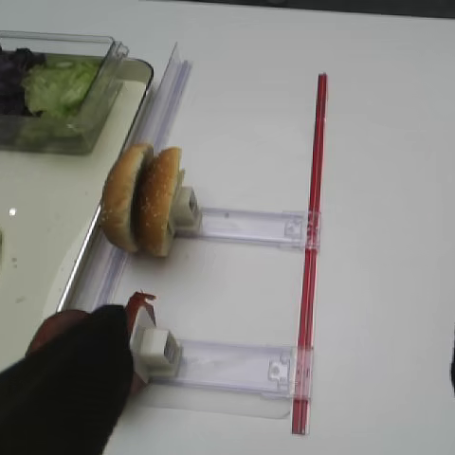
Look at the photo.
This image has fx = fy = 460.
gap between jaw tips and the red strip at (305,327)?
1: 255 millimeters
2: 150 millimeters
1
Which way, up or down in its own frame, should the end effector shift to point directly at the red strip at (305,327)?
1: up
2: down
2
